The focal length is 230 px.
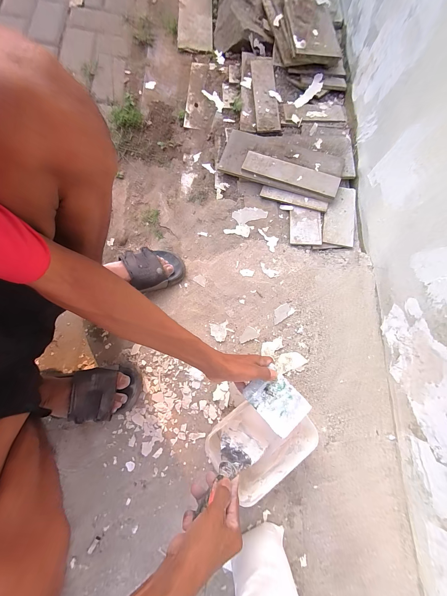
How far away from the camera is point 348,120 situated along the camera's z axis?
0.722 metres

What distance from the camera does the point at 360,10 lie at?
2.234 ft

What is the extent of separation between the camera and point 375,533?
0.473 meters

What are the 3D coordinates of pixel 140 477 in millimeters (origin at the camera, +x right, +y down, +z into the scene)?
(-177, 384, 483)

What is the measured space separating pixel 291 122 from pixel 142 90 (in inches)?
20.91

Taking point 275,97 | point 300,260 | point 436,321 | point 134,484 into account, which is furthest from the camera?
point 275,97

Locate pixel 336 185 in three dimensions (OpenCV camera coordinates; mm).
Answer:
(324, -321, 644)

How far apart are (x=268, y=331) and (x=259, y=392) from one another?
0.180 metres

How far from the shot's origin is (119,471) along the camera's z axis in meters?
0.488

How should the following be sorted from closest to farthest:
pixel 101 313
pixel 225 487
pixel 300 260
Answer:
pixel 101 313
pixel 225 487
pixel 300 260

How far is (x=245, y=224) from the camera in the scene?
66.0cm

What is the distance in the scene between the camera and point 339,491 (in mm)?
489

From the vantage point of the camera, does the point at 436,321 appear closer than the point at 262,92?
Yes

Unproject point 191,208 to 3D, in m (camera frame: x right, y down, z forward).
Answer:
(-0.097, -0.268, 0.677)

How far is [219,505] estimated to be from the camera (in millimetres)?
318

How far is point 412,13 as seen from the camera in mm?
504

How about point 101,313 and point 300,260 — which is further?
point 300,260

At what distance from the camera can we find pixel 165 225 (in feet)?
2.126

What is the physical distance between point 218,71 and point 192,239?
25.92 inches

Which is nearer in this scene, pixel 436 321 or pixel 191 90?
pixel 436 321

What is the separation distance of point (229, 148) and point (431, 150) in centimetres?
49.5

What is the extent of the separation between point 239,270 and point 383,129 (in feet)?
1.736

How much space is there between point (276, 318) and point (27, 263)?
1.594 ft
